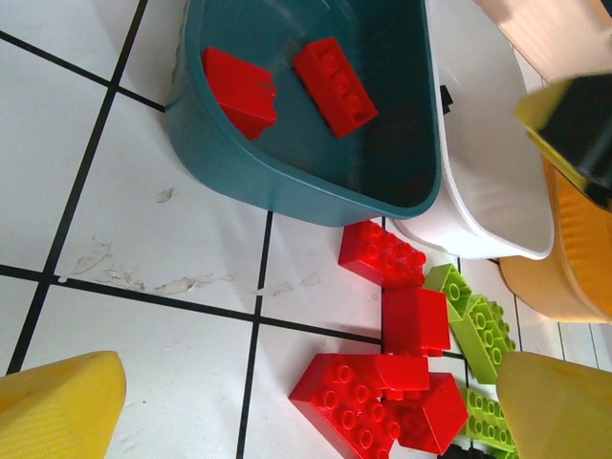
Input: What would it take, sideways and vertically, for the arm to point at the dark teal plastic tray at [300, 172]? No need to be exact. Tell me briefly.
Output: Just 0 inches to the left and 1 inch up.
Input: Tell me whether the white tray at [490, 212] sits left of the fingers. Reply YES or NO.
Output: NO
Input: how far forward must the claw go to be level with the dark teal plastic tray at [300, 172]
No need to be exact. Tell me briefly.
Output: Close to 3 inches.
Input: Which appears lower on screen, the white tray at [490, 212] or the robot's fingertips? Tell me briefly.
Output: The robot's fingertips are lower in the image.
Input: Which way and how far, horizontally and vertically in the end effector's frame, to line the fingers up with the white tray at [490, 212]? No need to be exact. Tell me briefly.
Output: It's 7 inches to the right and 3 inches down.
